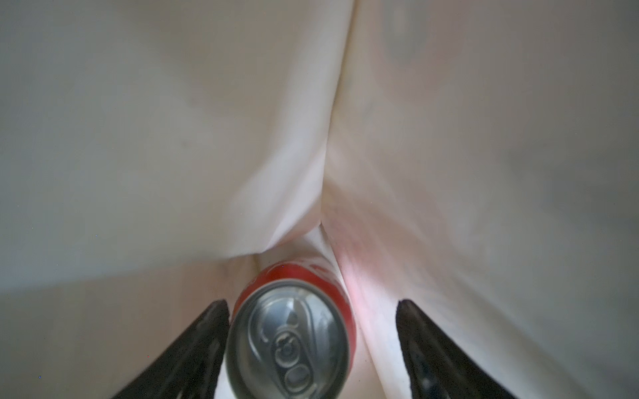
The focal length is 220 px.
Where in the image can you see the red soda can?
(290, 338)

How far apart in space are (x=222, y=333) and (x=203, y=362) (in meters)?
0.01

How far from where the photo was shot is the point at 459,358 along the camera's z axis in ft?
0.23

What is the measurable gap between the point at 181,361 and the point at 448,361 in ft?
0.26

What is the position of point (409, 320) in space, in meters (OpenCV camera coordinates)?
(0.038, 0.050, 0.090)

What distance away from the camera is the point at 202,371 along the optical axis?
0.237 ft

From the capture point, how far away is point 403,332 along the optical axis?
9.4cm

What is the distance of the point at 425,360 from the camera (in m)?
0.08

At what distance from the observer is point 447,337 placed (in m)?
0.08

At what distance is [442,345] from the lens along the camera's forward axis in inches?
2.90

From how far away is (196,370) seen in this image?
2.69 inches

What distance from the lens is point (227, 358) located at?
96mm

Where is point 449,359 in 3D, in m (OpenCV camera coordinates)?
(0.042, 0.050, 0.068)
